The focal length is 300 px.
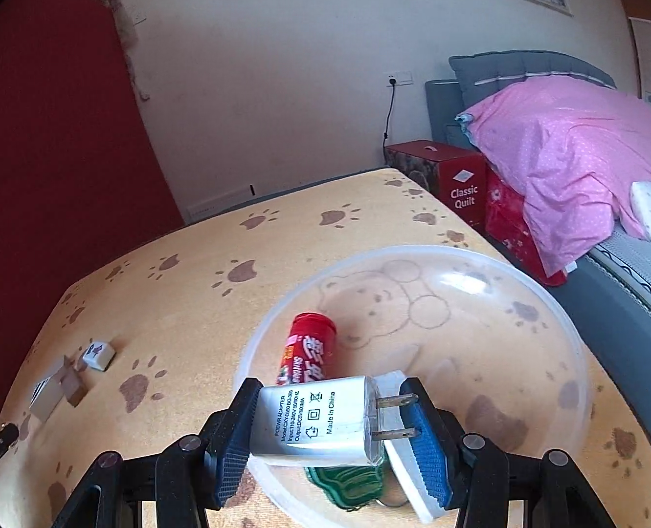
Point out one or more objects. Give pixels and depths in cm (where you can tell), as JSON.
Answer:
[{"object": "white power adapter", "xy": [317, 421], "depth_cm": 8.8}, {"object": "red tube", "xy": [305, 352], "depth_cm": 18.6}, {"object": "clear plastic bowl", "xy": [551, 303]}]

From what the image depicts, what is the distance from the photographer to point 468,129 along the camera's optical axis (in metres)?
1.299

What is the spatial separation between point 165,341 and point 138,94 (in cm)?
164.1

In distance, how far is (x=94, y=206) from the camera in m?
0.768

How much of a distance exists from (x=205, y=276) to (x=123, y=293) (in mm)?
168

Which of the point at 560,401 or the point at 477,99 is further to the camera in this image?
the point at 477,99

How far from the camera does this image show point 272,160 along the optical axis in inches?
62.10

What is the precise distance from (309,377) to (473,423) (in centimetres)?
10.5

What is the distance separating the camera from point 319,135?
1.547m

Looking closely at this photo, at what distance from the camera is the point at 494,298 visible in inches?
8.77

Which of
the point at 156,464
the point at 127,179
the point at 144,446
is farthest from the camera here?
the point at 127,179

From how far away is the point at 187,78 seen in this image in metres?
1.261

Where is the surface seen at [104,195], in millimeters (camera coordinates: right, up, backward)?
(-777, 275, -843)

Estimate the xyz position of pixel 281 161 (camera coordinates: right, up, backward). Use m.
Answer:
(-0.241, 0.567, -1.590)

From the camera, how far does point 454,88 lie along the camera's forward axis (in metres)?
1.363

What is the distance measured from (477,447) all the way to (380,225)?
0.314 m

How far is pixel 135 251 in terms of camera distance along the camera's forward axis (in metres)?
0.523

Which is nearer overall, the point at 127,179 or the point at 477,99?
the point at 127,179
